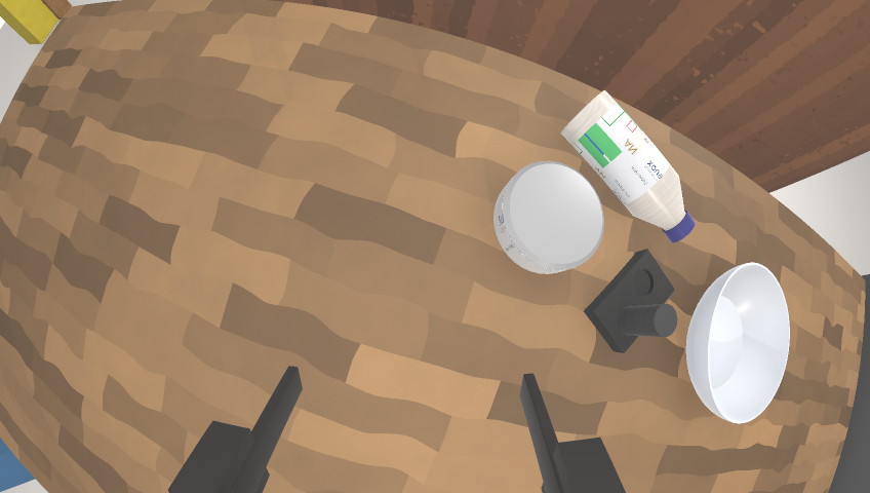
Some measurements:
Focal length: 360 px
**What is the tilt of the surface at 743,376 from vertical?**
39 degrees.

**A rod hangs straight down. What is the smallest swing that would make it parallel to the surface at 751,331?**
40 degrees.

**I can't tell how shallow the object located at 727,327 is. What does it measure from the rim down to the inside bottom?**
5.1 centimeters.

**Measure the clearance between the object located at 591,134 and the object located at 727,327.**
5.2 centimeters.

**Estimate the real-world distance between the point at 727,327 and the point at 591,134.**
25.2 centimeters.

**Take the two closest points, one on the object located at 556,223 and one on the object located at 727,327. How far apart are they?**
11.6 centimeters.

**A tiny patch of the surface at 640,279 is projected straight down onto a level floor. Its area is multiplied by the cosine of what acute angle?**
1 degree.

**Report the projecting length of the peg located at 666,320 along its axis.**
4.8 centimeters.

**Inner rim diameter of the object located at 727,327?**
14.5 centimeters.

